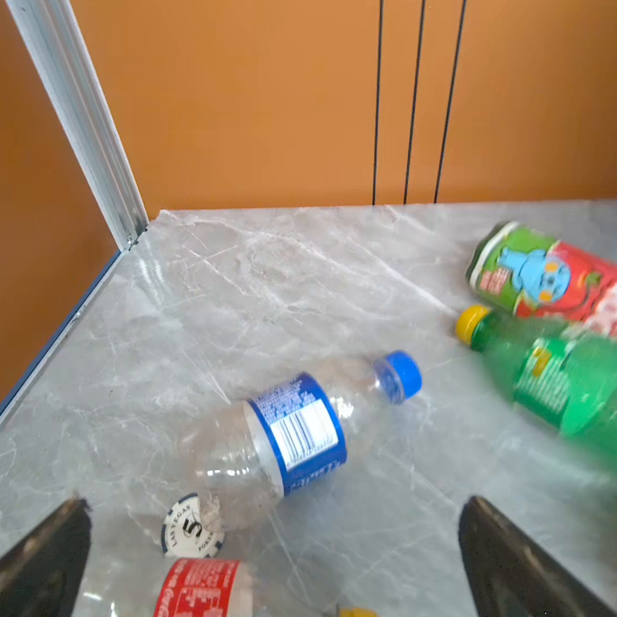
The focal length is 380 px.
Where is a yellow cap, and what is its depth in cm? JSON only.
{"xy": [473, 316], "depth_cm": 28.7}
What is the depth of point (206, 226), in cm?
49.3
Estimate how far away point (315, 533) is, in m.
0.226
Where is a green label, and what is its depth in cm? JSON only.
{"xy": [542, 390], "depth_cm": 22.9}
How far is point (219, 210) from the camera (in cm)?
51.7
